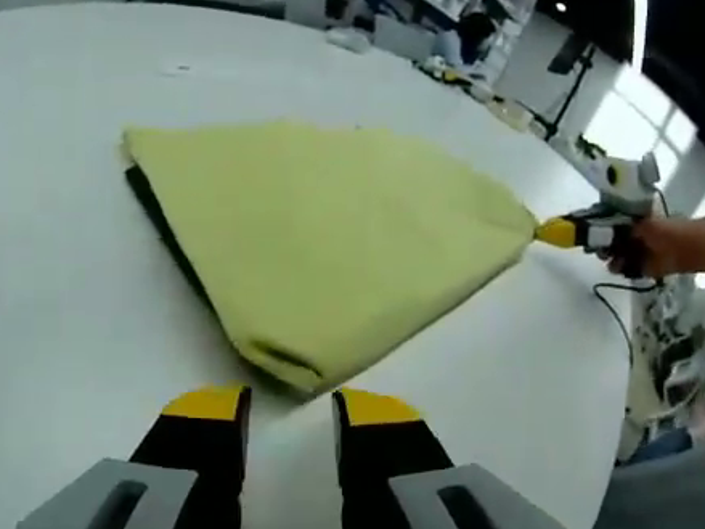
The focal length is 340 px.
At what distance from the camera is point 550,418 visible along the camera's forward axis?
0.640ft

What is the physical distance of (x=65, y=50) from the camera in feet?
0.81

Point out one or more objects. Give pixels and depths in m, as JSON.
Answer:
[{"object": "yellow garment", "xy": [323, 238], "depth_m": 0.193}, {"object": "dark blue template", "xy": [150, 209], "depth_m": 0.164}]

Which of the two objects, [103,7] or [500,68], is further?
[500,68]

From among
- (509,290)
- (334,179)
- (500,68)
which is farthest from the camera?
(500,68)

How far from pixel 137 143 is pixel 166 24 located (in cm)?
48.7

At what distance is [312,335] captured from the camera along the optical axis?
0.462 ft

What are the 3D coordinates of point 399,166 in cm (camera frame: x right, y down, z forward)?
(4.7, -9.4, 32.2)

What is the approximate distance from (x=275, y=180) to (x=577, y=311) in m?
0.34

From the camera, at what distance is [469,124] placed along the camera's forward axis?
0.73 metres

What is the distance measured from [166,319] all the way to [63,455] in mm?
76

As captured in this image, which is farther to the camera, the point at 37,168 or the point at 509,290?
the point at 509,290

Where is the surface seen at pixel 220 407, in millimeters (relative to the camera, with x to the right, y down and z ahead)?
(-36, 42, 87)

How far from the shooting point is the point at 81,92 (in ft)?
0.67

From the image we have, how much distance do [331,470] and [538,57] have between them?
18.761 feet

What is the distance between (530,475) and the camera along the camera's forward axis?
15.7 centimetres

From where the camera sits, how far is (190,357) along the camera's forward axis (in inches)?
4.93

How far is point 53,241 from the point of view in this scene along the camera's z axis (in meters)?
0.12
